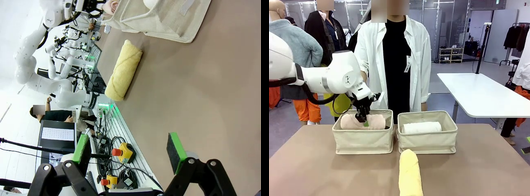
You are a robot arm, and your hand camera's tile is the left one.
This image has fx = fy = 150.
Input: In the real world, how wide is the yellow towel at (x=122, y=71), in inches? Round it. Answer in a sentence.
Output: Edge to edge, the yellow towel at (x=122, y=71) spans 3 inches.
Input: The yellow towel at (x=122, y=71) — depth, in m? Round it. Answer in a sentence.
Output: Along the camera's viewing axis, the yellow towel at (x=122, y=71) is 0.52 metres out.
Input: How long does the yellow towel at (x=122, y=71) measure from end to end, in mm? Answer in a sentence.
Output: In real life, the yellow towel at (x=122, y=71) is about 218 millimetres long.
